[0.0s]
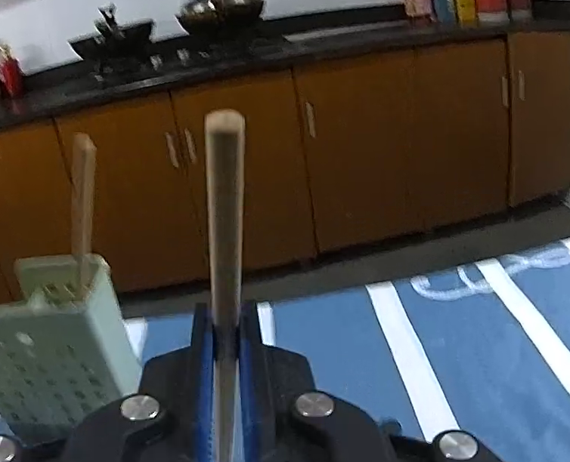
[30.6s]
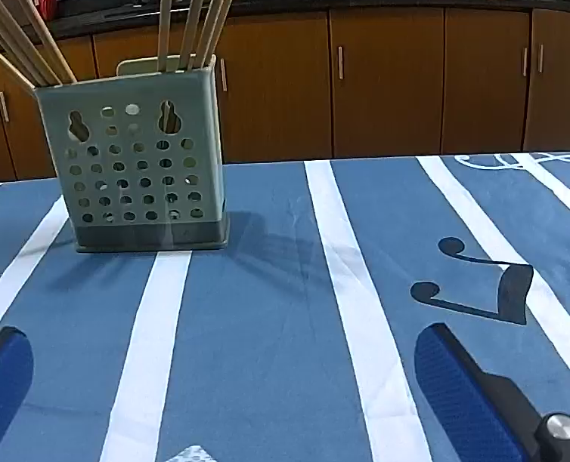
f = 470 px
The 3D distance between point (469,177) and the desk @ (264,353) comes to 0.32 m.
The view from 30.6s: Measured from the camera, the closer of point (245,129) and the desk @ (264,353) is the desk @ (264,353).
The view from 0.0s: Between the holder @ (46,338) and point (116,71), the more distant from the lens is point (116,71).
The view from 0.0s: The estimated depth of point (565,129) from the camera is 1.60 m.
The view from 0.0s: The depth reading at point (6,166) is 1.29 m.
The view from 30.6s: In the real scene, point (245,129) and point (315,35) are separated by 0.39 m, point to point.
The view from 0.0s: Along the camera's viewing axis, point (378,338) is 0.41 m out.
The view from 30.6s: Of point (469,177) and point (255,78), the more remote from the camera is point (255,78).
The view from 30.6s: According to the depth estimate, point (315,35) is 1.38 m from the camera.
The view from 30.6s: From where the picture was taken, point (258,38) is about 1.36 m away.
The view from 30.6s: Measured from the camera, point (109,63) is 1.33 m away.
